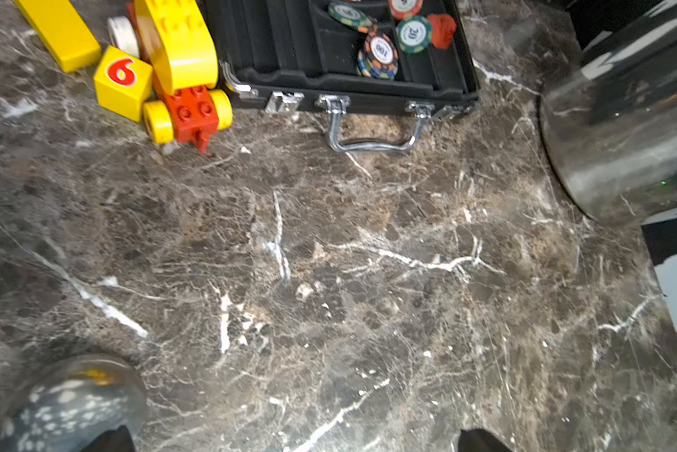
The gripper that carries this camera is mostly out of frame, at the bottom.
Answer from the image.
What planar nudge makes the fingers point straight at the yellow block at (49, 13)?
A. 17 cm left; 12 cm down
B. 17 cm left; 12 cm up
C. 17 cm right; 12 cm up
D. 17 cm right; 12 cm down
B. 17 cm left; 12 cm up
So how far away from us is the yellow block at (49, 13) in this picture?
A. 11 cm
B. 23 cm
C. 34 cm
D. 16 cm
B. 23 cm
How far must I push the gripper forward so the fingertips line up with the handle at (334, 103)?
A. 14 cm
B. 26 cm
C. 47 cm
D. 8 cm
B. 26 cm
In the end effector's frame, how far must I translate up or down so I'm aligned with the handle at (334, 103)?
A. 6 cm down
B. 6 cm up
B. 6 cm up
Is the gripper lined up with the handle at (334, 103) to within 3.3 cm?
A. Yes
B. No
B. No
